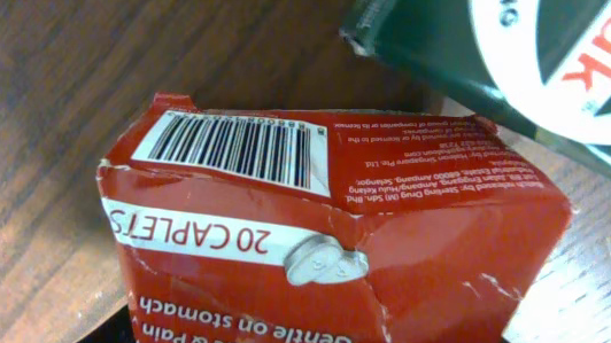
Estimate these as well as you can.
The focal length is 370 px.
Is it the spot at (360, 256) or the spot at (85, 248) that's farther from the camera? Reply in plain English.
the spot at (85, 248)
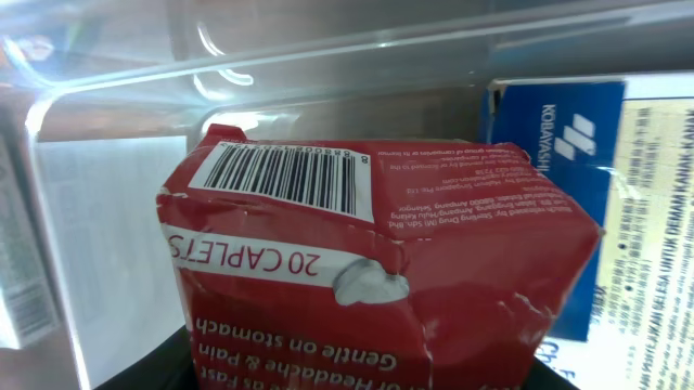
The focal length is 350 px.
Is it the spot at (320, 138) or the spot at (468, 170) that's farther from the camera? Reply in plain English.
the spot at (320, 138)
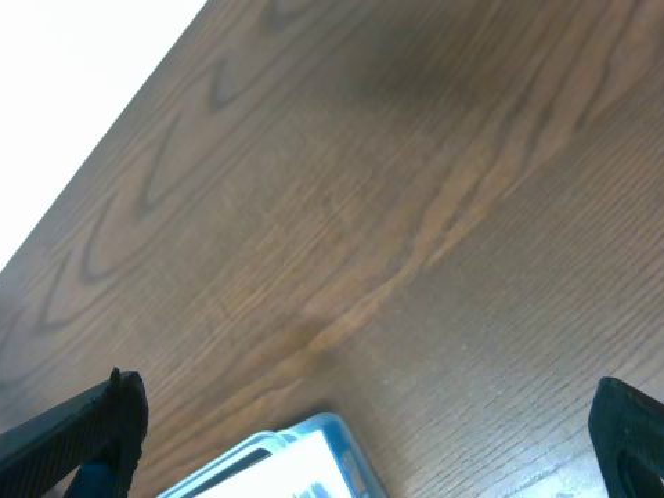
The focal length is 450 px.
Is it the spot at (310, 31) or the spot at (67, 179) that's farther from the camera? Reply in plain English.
the spot at (67, 179)
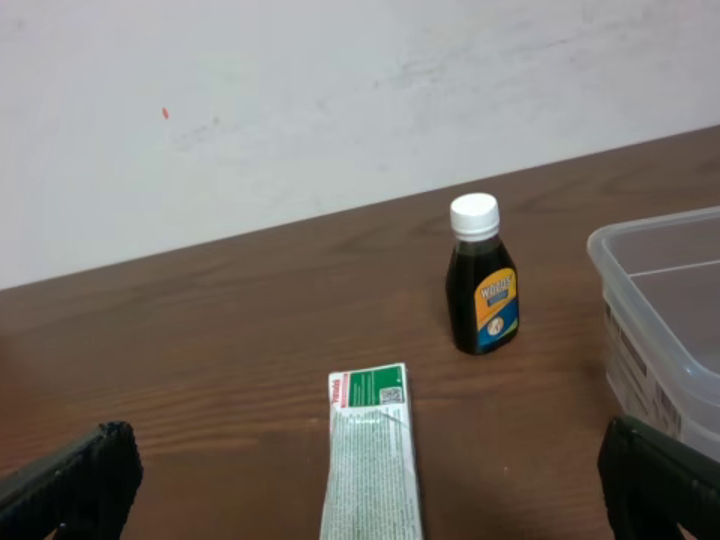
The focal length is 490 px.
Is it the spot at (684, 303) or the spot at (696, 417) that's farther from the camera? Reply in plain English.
the spot at (684, 303)
